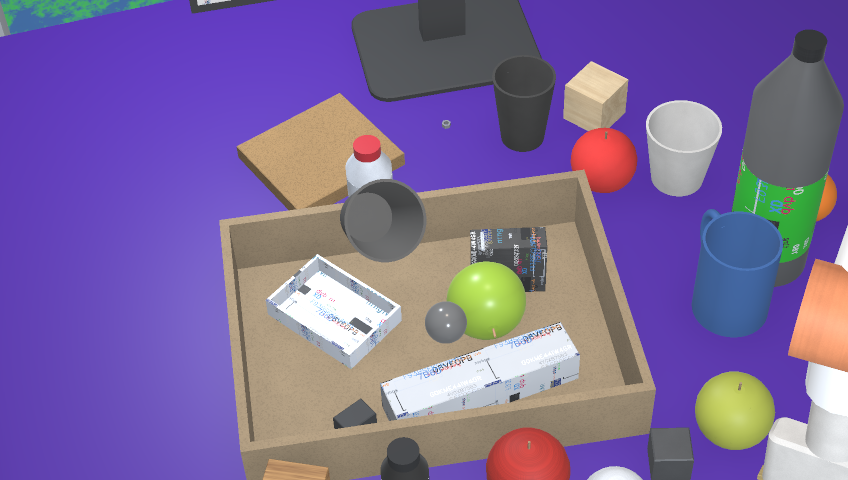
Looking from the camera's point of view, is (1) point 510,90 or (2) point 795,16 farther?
(2) point 795,16

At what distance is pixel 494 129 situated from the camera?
5.804 feet

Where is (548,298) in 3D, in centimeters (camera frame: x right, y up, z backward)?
(13.4, -6.3, -158.9)

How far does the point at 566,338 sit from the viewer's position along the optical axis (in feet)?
4.921

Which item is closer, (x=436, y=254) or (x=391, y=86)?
(x=436, y=254)

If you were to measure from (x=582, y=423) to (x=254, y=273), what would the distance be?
41.3cm

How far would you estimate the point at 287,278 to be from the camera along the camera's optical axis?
1620mm

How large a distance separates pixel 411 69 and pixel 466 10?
131 millimetres

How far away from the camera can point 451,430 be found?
141.4 centimetres

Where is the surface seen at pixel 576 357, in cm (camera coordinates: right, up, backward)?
(15.4, -11.8, -148.7)

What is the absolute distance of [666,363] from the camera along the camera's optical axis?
1530 mm

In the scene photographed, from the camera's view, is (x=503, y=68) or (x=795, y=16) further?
(x=795, y=16)

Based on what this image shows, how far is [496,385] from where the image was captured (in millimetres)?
1468

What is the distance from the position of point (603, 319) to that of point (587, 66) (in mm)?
348

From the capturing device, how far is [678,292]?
1.593 m

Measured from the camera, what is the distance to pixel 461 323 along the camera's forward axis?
4.858 ft

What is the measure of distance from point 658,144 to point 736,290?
0.700 feet
